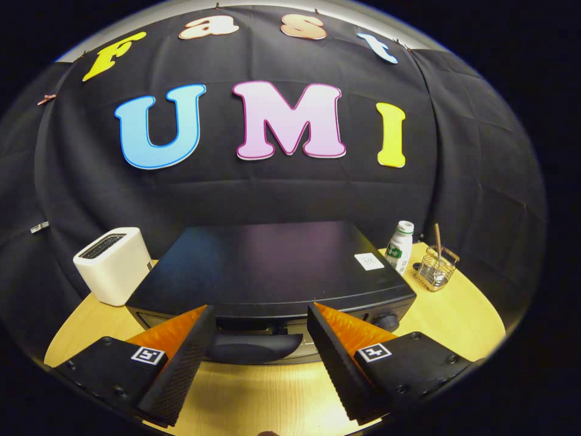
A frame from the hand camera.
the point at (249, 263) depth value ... 22.8 cm
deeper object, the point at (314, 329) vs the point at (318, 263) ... the point at (318, 263)
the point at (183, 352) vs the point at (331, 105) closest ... the point at (183, 352)
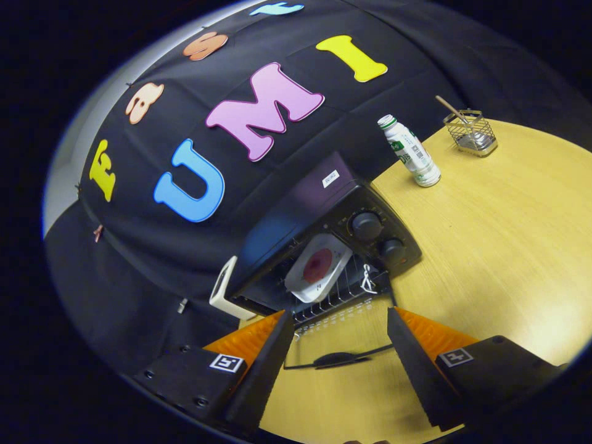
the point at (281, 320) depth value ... 12.8 cm
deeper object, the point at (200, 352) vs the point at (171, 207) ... the point at (171, 207)
